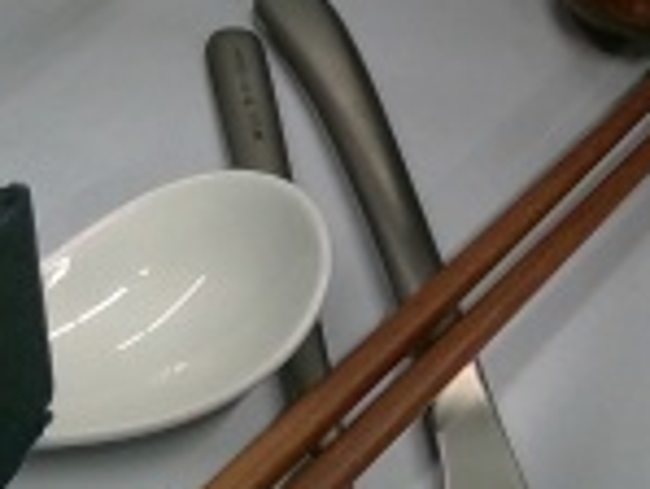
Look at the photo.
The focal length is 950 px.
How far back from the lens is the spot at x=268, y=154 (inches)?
7.5
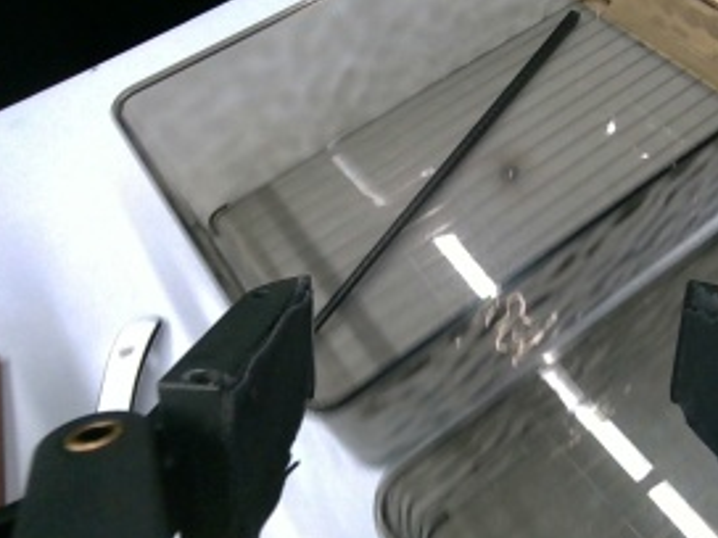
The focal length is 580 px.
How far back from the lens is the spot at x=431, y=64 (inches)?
11.7
